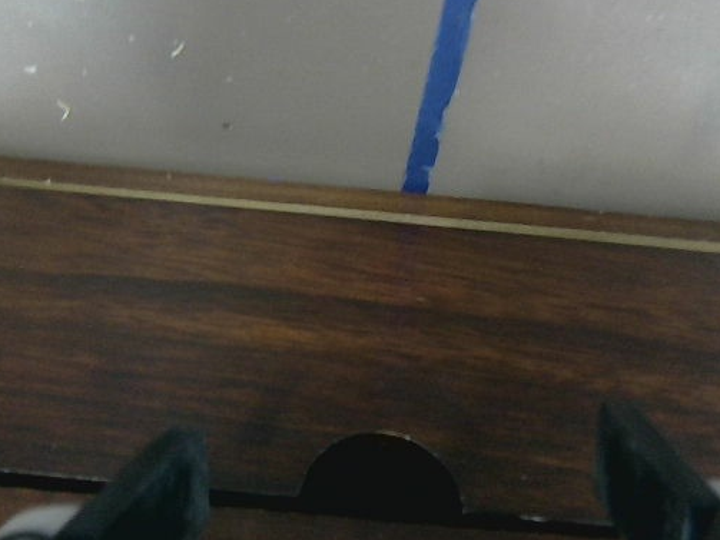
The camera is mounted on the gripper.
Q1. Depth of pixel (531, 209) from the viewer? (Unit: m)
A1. 0.244 metres

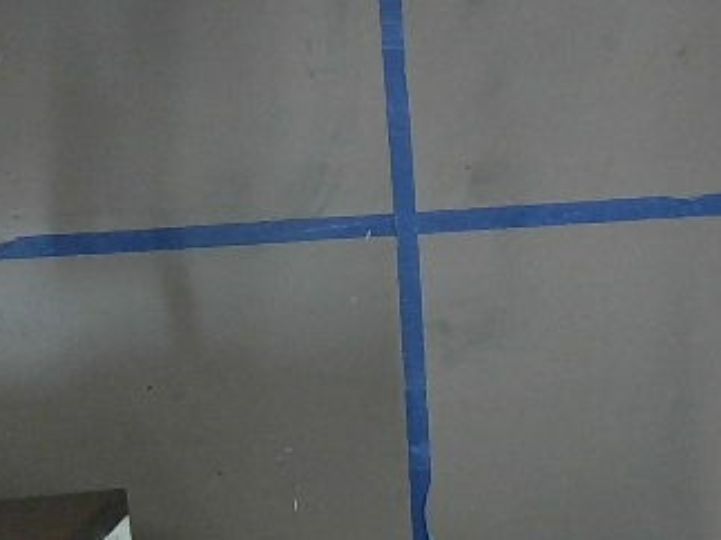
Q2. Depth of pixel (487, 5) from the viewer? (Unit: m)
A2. 0.449 metres

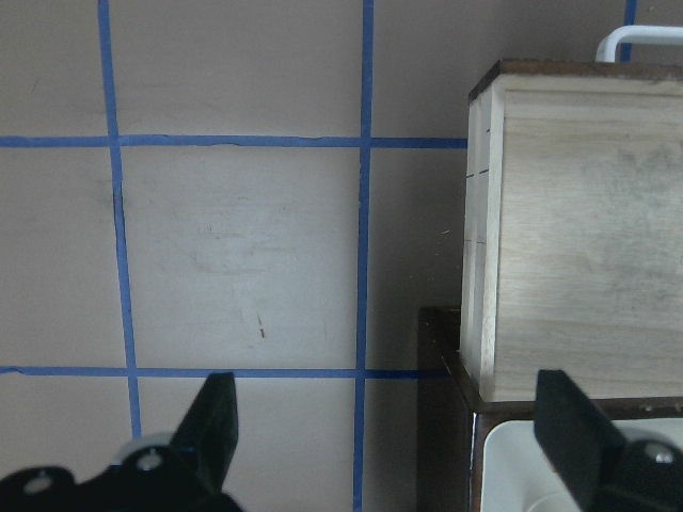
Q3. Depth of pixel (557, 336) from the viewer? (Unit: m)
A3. 0.380 metres

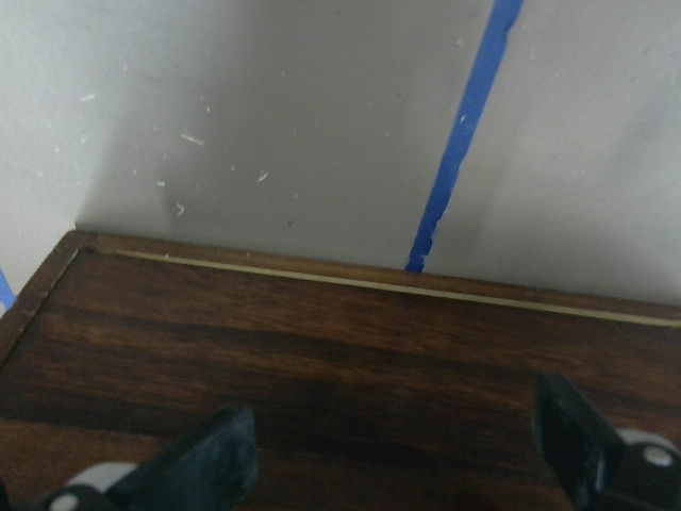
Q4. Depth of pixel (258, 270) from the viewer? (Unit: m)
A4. 0.258 metres

